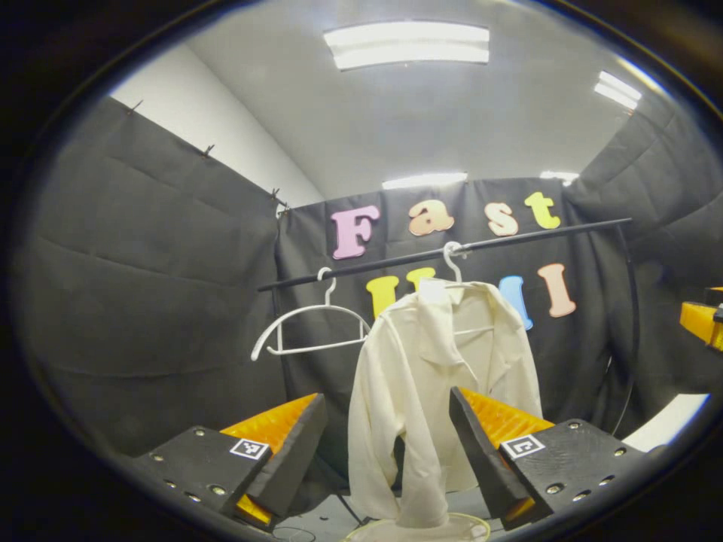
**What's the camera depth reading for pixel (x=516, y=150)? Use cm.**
187.1 centimeters

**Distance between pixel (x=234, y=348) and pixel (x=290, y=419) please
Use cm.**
96.9 centimeters

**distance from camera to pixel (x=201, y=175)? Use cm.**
93.6 centimeters

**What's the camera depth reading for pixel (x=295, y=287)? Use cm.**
121.2 centimeters

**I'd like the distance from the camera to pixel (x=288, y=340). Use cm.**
113.9 centimeters

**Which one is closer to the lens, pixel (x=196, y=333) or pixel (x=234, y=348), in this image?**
Pixel (x=196, y=333)

